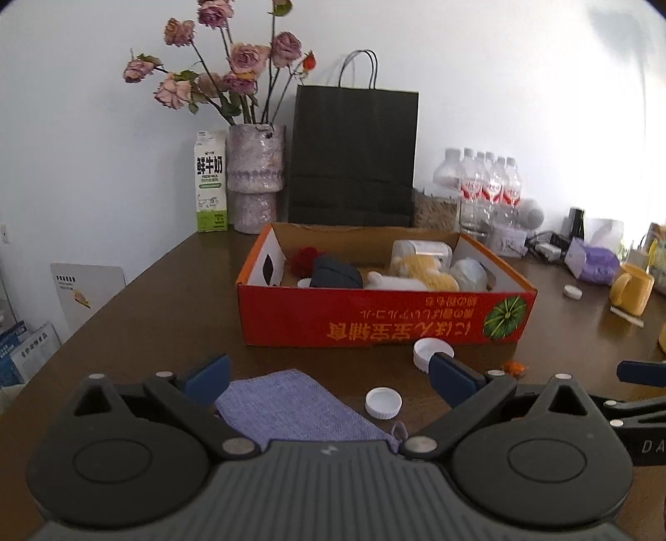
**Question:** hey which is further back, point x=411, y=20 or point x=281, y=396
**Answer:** Point x=411, y=20

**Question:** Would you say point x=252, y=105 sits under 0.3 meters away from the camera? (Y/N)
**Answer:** N

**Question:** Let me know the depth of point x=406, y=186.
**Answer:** Roughly 0.602 meters

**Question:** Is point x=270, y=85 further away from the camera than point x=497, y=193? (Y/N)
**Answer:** N

